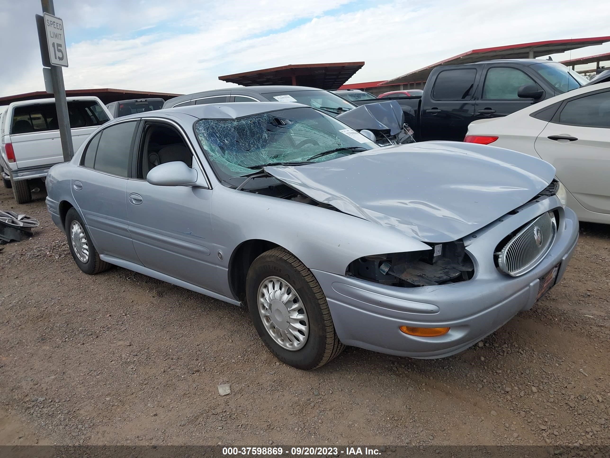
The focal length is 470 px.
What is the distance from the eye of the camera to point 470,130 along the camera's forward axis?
5.33 metres

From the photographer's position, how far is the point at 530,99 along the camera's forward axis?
6.25 metres

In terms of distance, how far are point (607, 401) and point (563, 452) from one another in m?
0.47

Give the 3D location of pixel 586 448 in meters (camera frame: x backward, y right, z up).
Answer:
(-2.07, 1.23, -0.96)

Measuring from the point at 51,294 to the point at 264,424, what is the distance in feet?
9.85

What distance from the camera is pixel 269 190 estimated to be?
301 cm

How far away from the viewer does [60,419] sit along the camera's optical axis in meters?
2.63

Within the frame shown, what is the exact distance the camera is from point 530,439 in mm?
2152

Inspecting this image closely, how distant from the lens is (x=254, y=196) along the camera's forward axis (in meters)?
2.86

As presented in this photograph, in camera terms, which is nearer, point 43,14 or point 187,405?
point 187,405

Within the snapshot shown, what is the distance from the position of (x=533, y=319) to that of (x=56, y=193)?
14.5 ft

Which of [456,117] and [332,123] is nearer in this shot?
[332,123]

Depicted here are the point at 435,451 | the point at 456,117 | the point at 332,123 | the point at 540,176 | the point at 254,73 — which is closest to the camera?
the point at 435,451

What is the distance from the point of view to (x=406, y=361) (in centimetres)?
285

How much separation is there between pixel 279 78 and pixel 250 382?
19.9 meters

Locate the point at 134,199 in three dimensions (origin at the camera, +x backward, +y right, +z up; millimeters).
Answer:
(-3637, -1307, 230)

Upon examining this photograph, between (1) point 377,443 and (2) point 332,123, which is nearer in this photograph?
(1) point 377,443

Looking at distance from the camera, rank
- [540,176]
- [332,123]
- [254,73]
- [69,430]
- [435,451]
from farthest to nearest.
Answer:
1. [254,73]
2. [332,123]
3. [540,176]
4. [69,430]
5. [435,451]

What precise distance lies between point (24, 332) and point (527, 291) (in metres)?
3.63

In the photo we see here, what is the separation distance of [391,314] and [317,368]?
0.75 metres

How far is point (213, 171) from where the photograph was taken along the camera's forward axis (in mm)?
3115

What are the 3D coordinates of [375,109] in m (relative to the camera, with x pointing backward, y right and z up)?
(-5.64, 0.84, 1.42)

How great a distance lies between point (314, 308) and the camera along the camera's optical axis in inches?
98.8
